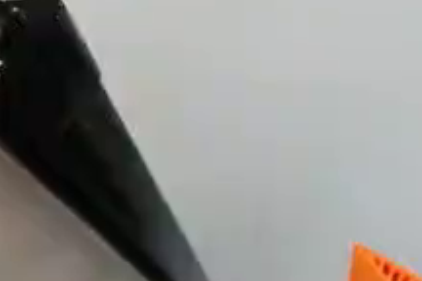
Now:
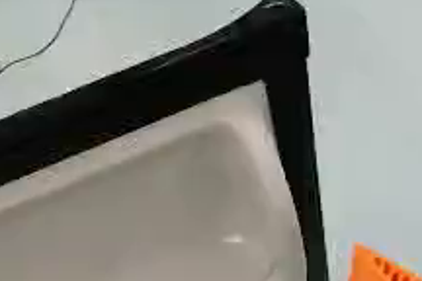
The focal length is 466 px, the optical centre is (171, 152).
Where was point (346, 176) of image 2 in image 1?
out of view
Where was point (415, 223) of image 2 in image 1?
[363, 30]
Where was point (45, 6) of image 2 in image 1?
out of view
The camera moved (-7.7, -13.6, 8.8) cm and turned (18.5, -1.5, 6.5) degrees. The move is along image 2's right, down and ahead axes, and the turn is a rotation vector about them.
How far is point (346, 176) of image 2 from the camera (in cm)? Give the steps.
Same point in image 1: out of view, so can't triangulate
Estimated depth: about 117.8 cm
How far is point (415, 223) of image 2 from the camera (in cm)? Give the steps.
Same point in image 1: (363, 30)
Lens distortion: small
Without the rotation = (363, 30) rotated by (-18.5, 1.5, -6.5) degrees = (364, 161)
Parallax in y = 161 - 223 = -62 px
Pixels from centre = 161 - 152 = 9 px
Depth = (focal length * move down - pixels from centre * move ahead) / parallax = (466 * (-13.6) - 9 * 8.8) / (-62) = (-6337.6 - 79.2) / (-62) = -6416.8 / (-62) = 103.5 cm
